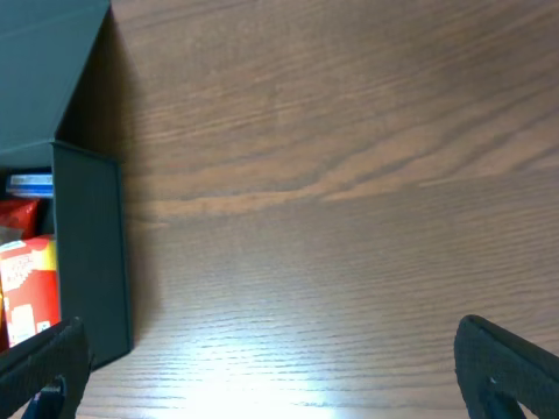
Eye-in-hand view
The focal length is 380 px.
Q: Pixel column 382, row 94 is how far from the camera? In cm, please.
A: ~30.8 cm
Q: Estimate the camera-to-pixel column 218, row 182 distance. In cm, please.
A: ~33.4 cm
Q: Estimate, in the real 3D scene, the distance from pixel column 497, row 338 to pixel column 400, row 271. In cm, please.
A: ~22.3 cm
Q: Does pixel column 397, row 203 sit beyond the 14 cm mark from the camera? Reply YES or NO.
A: YES
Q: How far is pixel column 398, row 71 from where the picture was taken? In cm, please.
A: ~30.7 cm
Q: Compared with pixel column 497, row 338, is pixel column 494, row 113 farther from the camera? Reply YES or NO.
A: YES
